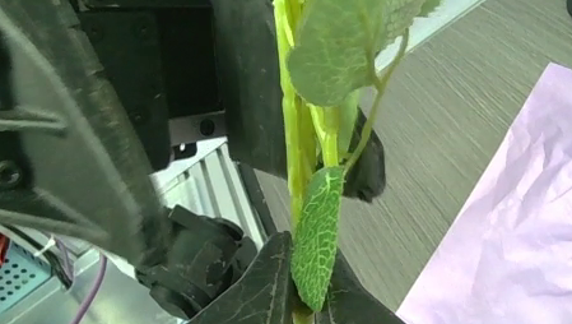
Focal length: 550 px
How far away from the viewer does the surface at (207, 12) sit?
[A] 0.02 m
[B] 0.18 m
[C] 0.09 m
[D] 0.05 m
Answer: [B]
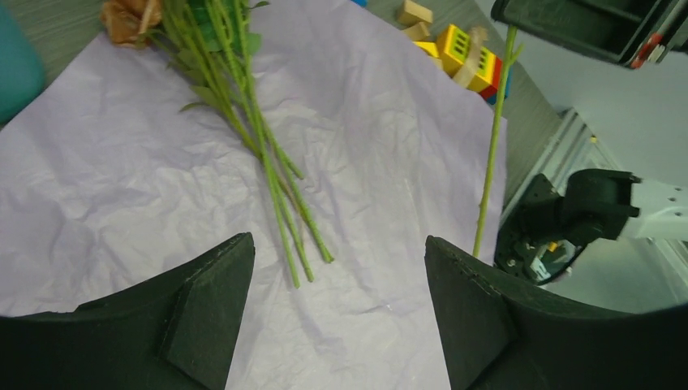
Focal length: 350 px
How far away from the viewer does the surface at (196, 207) sit?
[A] 1.17 m
[B] 0.35 m
[C] 0.64 m
[D] 2.15 m
Answer: [B]
